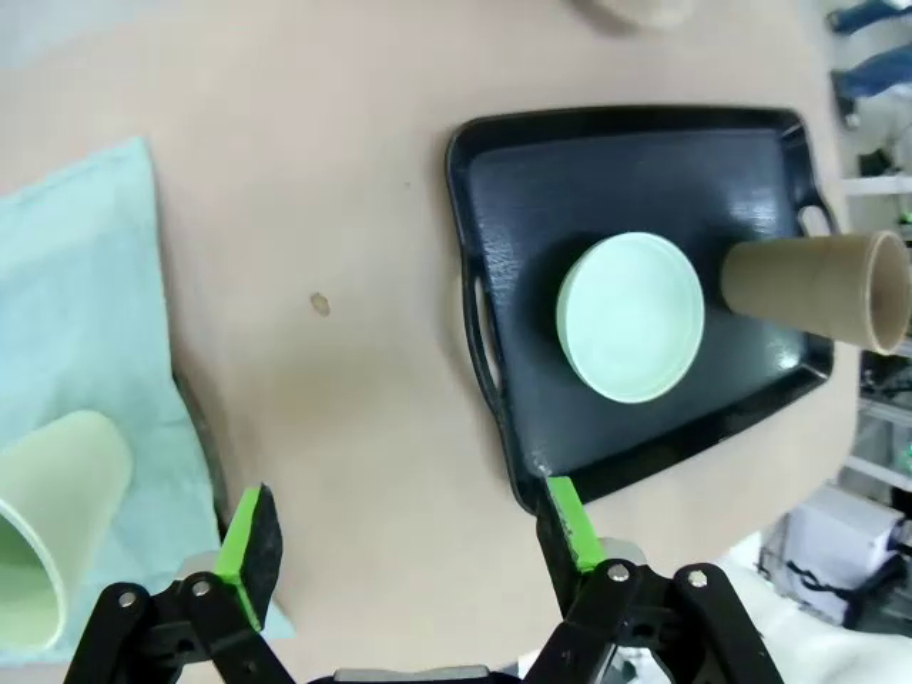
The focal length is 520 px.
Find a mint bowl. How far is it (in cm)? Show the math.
Position in the image: (630, 318)
Edges: (629, 232), (629, 402)
Span in pixels = 402 - 232 = 170 px
Physical span ≈ 11.4 cm
Depth = focal length * physical span / span in pixels = 520 * 11.4 / 170 = 34.9 cm
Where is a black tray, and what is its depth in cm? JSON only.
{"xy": [627, 171], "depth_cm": 37.7}
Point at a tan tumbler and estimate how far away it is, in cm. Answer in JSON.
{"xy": [812, 285], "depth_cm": 30.3}
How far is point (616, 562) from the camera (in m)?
0.10
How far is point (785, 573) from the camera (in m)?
1.82
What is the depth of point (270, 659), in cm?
7.7
